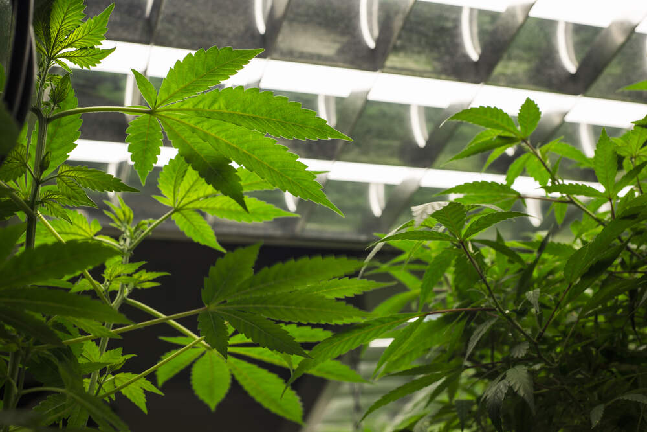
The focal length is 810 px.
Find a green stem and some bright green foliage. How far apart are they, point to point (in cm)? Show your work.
Green stem: at (131, 326), depth ≈ 41.6 cm
Bright green foliage: at (259, 113), depth ≈ 44.3 cm
Gap across the image ≈ 12.9 cm
Depth gap = 44.3 - 41.6 = 2.7 cm
Straight-line distance = sqrt(gap across the image^2 + depth gap^2) = sqrt(12.9^2 + 2.7^2) = 13.2 cm
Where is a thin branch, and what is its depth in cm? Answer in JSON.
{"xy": [151, 368], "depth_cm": 45.5}
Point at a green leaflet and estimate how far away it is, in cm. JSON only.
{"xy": [253, 155], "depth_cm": 44.1}
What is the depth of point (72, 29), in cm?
43.6
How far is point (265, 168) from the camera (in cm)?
44.0
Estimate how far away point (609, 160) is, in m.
0.588
